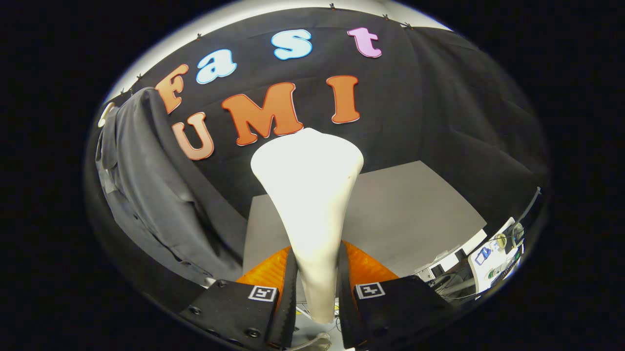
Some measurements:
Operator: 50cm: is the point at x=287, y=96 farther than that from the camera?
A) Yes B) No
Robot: A)
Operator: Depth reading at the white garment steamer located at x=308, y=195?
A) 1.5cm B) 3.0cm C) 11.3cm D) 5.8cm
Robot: C)
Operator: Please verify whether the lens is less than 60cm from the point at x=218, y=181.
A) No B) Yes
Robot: A)
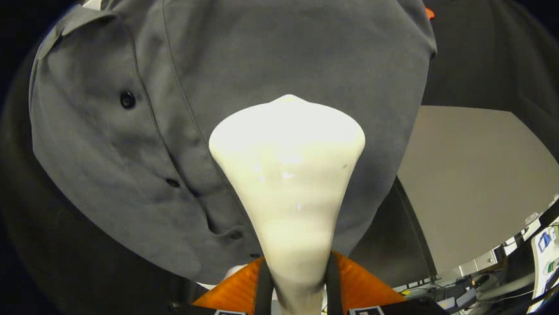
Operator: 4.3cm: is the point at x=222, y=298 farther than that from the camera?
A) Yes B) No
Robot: A)
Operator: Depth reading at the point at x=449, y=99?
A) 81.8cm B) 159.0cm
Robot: A)
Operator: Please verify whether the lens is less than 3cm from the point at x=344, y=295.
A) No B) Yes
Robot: A)
